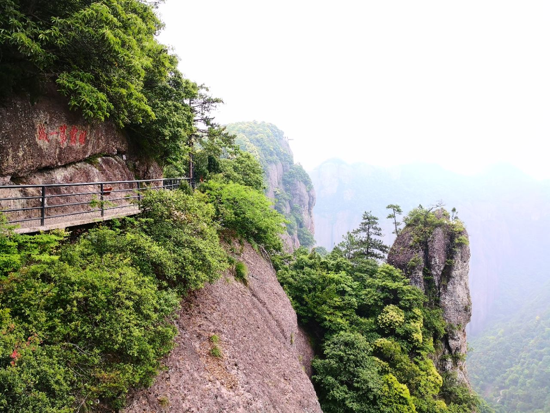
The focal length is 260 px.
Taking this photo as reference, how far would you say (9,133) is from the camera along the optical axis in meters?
6.74

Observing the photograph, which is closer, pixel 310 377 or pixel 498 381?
pixel 310 377

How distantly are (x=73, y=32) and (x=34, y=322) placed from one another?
621cm

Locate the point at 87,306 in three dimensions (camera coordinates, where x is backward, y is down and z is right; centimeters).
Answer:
(-413, 157, -296)

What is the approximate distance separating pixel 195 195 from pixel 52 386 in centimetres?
757

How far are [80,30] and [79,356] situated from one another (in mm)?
6918

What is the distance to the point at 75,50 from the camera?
22.0 feet

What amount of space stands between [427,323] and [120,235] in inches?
830

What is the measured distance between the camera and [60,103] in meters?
8.07

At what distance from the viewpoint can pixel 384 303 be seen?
19.2m

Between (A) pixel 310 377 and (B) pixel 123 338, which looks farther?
(A) pixel 310 377

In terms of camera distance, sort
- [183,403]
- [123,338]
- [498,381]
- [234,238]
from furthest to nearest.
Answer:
[498,381], [234,238], [183,403], [123,338]

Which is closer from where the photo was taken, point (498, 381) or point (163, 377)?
point (163, 377)

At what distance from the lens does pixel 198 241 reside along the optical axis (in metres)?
7.09

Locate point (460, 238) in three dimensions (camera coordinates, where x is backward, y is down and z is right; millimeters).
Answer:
(-21656, 2692, 15388)

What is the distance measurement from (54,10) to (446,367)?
2758 cm

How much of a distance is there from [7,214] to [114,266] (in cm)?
473

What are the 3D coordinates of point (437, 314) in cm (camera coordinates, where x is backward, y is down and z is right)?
(-1969, 812, 1227)

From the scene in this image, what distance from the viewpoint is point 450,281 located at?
21172 mm

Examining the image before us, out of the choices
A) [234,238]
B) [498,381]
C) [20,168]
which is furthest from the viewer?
[498,381]

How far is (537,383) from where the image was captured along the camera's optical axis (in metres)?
58.0

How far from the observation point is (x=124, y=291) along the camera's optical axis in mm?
4375

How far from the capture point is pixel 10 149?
6.81m
